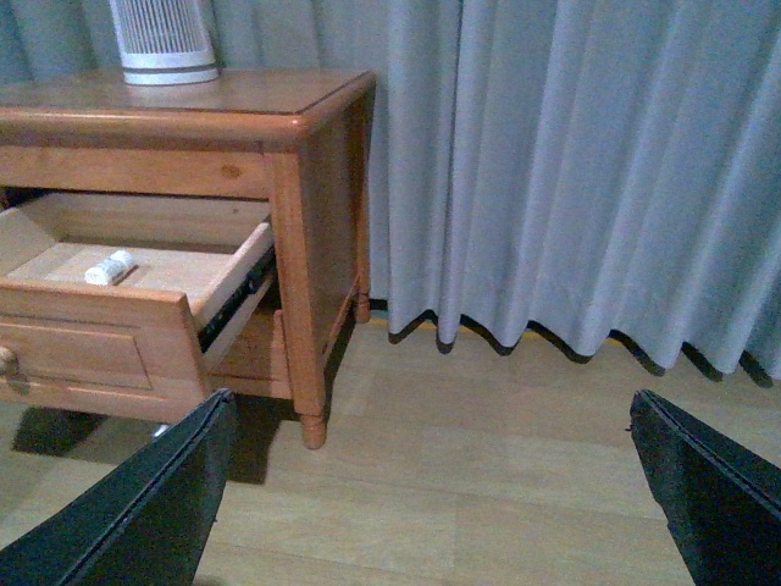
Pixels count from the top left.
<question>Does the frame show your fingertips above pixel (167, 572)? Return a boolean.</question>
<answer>True.</answer>
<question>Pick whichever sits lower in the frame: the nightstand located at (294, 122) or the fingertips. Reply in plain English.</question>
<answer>In the frame, the fingertips appear lower than the nightstand located at (294, 122).</answer>
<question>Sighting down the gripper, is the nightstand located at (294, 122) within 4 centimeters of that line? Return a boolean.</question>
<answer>False</answer>
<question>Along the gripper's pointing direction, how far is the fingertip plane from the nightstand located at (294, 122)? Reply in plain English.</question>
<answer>Depth-wise, along the approach, the nightstand located at (294, 122) lies in front of the fingers by 418 millimeters.</answer>
